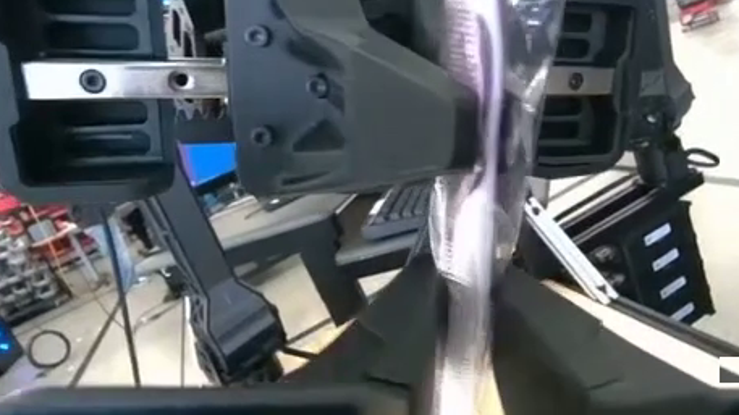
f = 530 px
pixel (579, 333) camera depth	70 mm
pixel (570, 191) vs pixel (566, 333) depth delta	740 mm
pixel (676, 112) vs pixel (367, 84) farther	pixel (676, 112)
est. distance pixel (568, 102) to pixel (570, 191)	680 mm
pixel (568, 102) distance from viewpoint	179 mm
